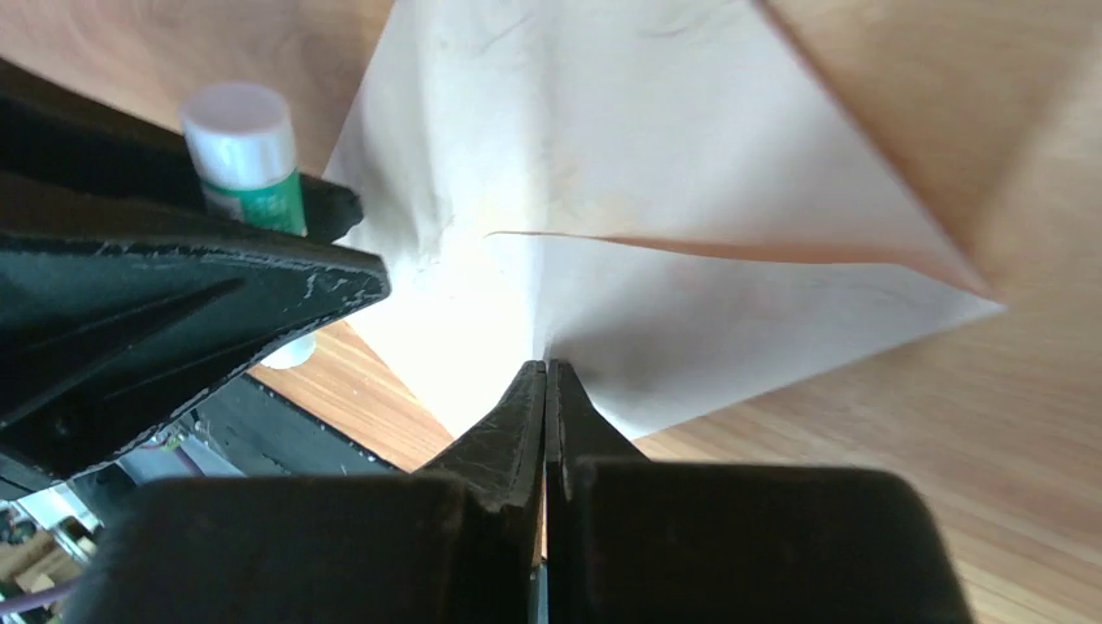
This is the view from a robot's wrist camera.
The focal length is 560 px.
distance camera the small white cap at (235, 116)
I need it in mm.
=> 105 mm
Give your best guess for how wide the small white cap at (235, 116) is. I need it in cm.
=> 1.9 cm
